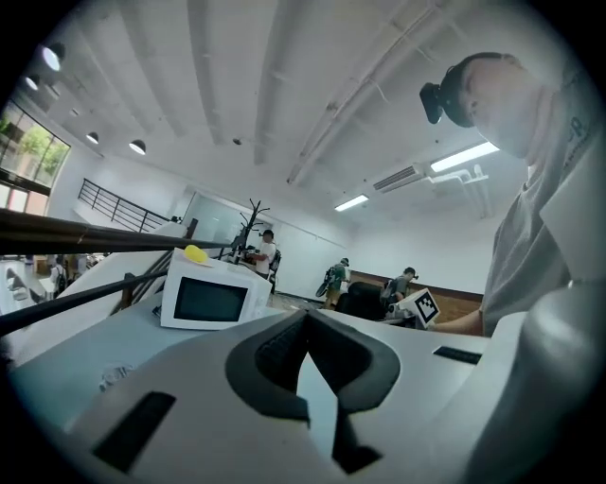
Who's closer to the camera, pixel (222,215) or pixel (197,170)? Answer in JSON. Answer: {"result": "pixel (197,170)"}
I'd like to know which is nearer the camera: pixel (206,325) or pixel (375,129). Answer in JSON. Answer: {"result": "pixel (206,325)"}
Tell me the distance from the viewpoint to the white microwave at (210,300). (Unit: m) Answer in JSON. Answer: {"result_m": 0.47}
